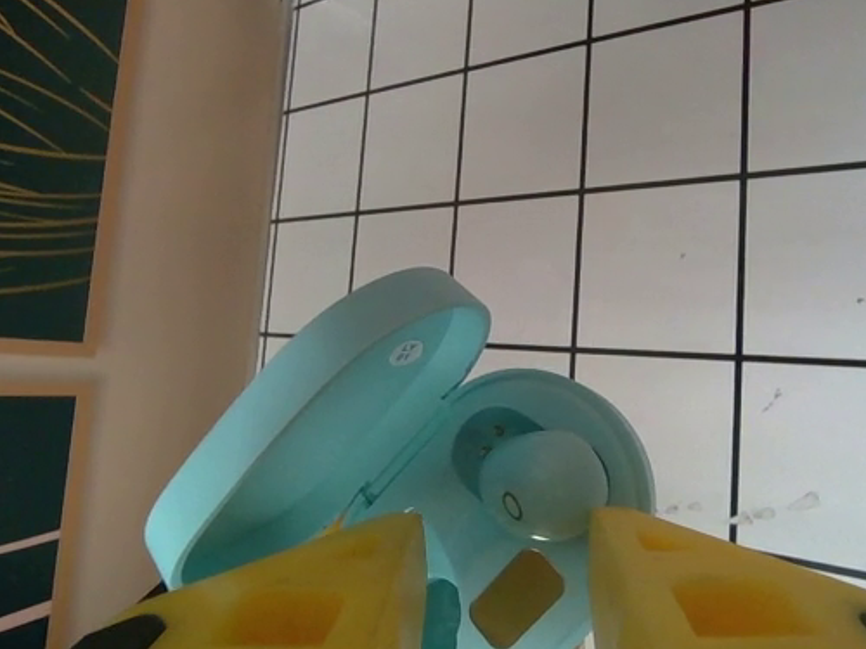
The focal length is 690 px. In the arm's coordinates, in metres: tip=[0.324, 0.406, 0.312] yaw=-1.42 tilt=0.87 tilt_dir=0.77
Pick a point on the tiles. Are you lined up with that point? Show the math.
Tiles: at (840, 78)
Spot straight below the gripper: (551, 534)
Error right in the image ≈ 0.018 m
Error up in the image ≈ 0.194 m
Image right, in the arm's axes = (cos(yaw), sin(yaw)) = (cos(-1.42), sin(-1.42)) = (0.150, -0.989)
Image up, in the arm's axes = (-sin(yaw), cos(yaw)) = (0.989, 0.150)
Move = error right × image right + error up × image up = 0.018 × (0.150, -0.989) + 0.194 × (0.989, 0.150) = (0.195, 0.011) m
Target = tip + move = (0.324, 0.406) + (0.195, 0.011) = (0.519, 0.417) m
Length of the move = √(0.195² + 0.011²) = 0.195 m
Lined up (within 0.02 m)? 0.195 ≥ 0.02, so no
